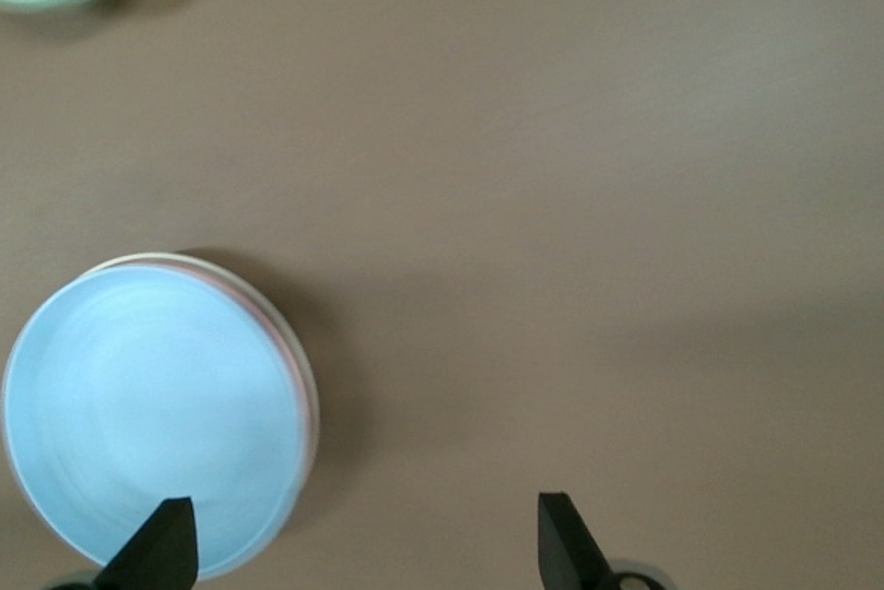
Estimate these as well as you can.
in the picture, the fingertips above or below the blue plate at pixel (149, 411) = below
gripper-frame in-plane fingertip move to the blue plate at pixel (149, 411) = 14.6 centimeters left, 3.5 centimeters down
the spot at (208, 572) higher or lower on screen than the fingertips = lower
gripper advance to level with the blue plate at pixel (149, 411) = 19.1 centimeters
